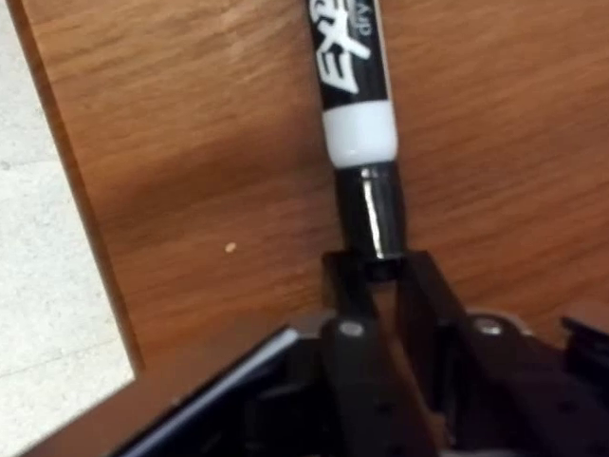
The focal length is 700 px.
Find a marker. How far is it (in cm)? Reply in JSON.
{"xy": [344, 36], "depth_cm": 15.8}
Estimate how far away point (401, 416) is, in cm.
9.4
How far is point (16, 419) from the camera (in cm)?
93.6
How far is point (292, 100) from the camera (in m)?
0.177
